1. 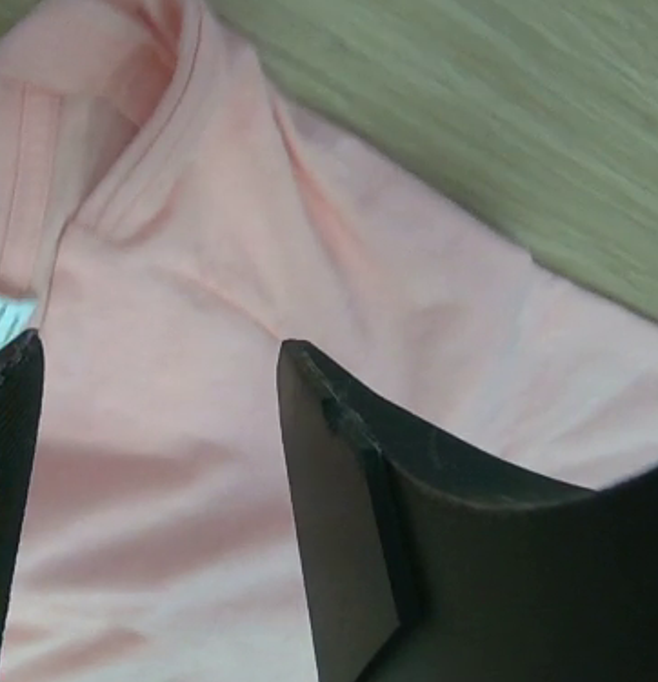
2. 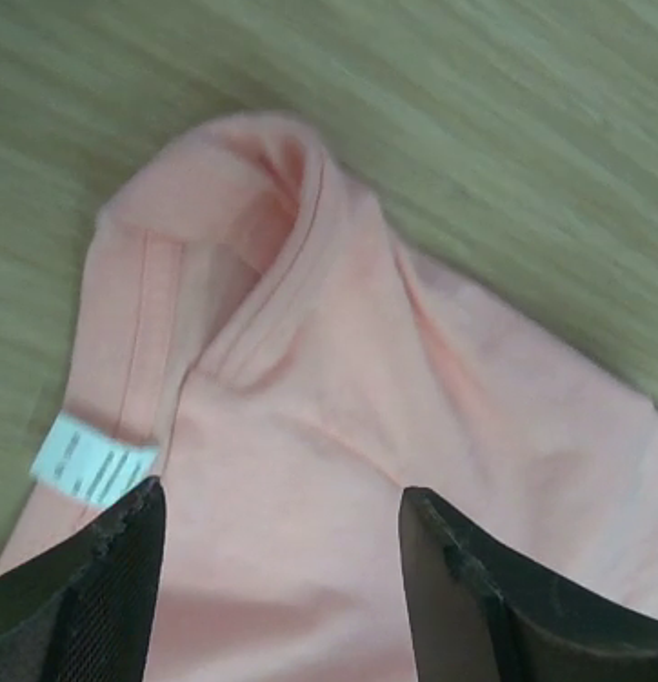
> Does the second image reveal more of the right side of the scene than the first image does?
no
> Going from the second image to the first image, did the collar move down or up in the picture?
up
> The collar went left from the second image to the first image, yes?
yes
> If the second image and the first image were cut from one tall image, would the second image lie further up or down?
up
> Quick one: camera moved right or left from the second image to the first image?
right
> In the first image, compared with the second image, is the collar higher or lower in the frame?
higher
